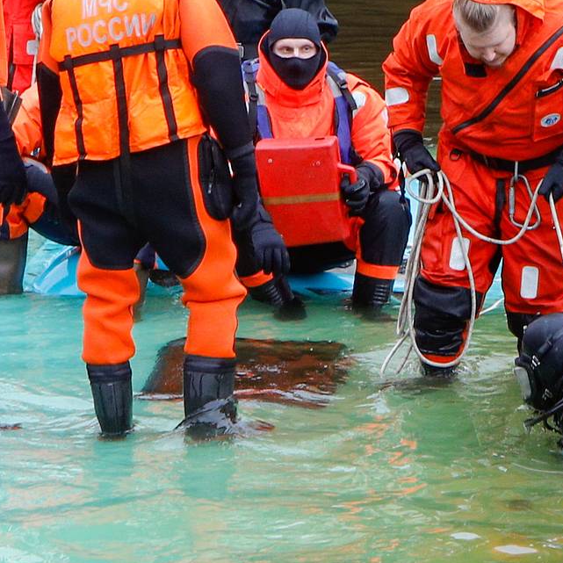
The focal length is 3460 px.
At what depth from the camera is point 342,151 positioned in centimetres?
1359

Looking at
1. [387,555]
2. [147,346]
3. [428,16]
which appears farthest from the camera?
[147,346]

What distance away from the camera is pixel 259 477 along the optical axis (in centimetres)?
1026

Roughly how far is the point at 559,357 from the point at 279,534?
1.14 meters

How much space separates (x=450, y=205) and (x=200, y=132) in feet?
4.09

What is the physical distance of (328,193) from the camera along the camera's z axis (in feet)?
42.9

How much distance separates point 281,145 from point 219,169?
8.94 feet

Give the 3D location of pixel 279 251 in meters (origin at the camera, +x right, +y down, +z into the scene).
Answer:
(-0.01, -0.10, 11.42)

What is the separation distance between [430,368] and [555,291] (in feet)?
2.53

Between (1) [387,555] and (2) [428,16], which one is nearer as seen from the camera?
(1) [387,555]

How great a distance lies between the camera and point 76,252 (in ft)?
47.1

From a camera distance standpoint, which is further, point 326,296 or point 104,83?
point 326,296

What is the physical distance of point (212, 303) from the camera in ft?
34.2

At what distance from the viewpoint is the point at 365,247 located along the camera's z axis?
44.4 feet

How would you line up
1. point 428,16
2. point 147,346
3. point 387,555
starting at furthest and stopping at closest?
point 147,346, point 428,16, point 387,555

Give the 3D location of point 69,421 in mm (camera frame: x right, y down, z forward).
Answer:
(-694, 458, 11353)

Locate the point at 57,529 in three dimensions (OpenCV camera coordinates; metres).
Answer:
(-0.62, 0.69, 9.64)

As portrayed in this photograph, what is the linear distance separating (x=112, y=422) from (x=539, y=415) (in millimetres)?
1394

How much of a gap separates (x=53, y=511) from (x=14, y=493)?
0.30m

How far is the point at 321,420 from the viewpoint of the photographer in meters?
11.3

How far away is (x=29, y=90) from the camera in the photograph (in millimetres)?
13758

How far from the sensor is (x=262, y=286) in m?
13.6
